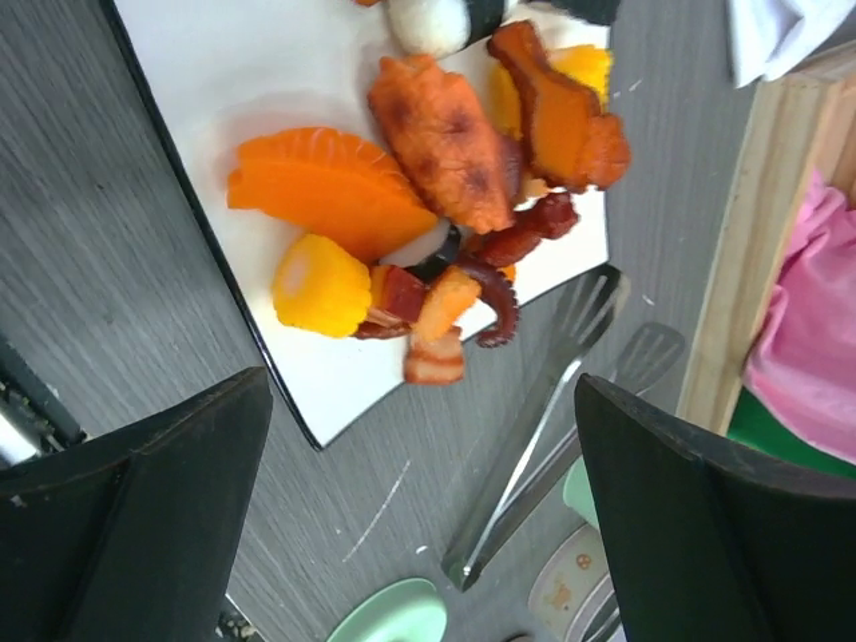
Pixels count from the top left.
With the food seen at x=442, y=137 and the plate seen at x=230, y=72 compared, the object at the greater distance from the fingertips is the plate.
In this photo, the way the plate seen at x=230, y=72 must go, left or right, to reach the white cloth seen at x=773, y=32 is right.
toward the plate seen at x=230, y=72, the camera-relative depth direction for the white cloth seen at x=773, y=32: closer
